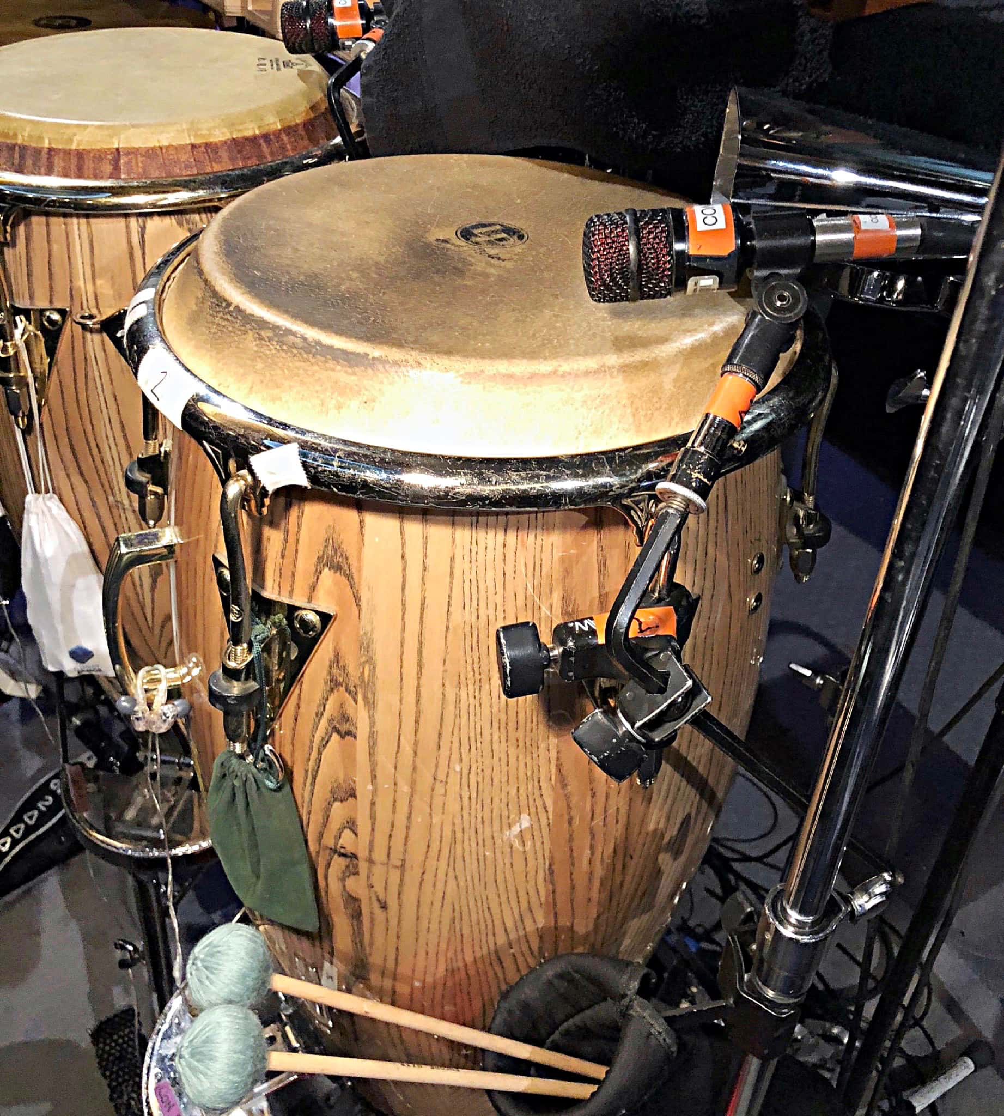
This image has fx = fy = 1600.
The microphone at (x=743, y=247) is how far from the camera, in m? 0.692 m
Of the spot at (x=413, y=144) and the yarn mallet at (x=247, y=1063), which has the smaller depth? The yarn mallet at (x=247, y=1063)
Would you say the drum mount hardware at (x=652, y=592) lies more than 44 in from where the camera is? No
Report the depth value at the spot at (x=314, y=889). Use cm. 87.5 cm
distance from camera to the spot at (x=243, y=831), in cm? 87.2 cm
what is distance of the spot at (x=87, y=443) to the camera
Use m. 1.089 m
